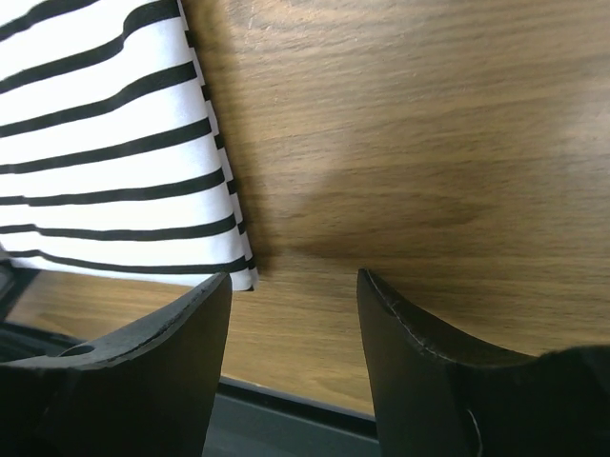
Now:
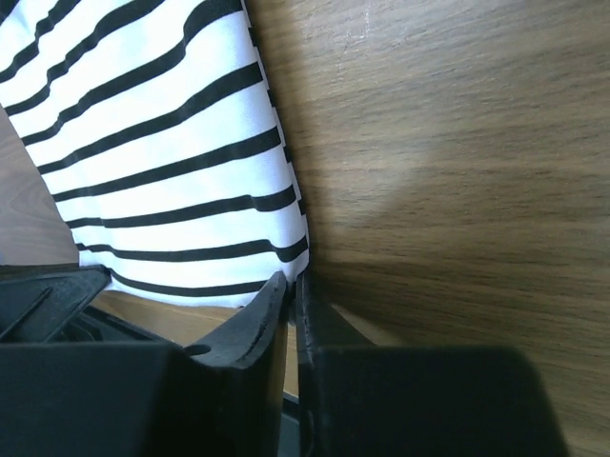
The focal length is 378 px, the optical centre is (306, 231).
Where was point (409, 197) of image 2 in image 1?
[334, 185]
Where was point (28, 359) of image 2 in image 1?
on the gripper
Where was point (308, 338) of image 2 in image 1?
on the gripper
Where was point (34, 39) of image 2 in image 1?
out of view
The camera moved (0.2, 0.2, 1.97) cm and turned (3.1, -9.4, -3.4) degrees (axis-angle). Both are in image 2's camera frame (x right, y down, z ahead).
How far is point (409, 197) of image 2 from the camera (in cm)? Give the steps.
In image 1: (334, 185)
Lens distortion: small
Corrected for the turn = (334, 185) rotated by (-3.1, 9.4, 3.4) degrees = (400, 208)
Shift in y = 208 - 197 = 11 px
Pixels from centre = 208 - 231 = -23 px
Depth = (focal length * move down - pixels from centre * move ahead) / shift = (378 * 0.2 - (-23) * 1.97) / 11 = (75.6 - (-45.31)) / 11 = 120.91 / 11 = 11.0 cm
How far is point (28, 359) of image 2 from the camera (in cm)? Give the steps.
In image 1: it moves with the camera, so can't triangulate
Depth ≈ 3.4 cm
